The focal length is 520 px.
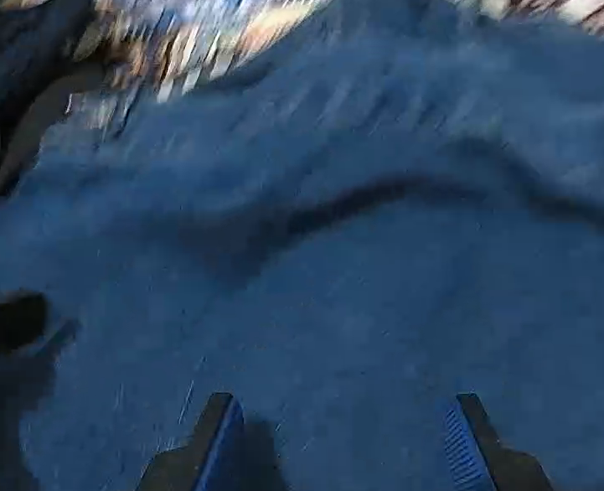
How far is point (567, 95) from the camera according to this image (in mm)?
179

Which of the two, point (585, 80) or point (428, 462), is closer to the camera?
point (428, 462)

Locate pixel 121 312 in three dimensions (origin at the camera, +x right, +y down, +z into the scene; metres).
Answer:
(-0.061, 0.022, 0.164)

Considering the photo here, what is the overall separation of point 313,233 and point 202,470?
9.3 centimetres

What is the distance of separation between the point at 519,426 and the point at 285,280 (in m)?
0.082

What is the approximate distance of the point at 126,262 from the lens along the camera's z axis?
0.174 m

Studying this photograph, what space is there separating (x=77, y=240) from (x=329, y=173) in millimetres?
98

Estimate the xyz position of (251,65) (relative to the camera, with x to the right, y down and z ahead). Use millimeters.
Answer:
(-21, -72, 198)

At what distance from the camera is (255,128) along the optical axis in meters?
0.185

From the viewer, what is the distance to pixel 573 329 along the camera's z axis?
0.137 meters

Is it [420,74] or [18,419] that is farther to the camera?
[420,74]

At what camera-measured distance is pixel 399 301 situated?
0.484 feet

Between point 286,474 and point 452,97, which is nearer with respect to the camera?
point 286,474

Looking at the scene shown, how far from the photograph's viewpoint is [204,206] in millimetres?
173

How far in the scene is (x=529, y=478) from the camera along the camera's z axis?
77mm

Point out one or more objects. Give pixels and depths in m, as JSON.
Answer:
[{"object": "jeans", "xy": [438, 297], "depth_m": 0.147}]

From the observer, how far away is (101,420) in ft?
0.466
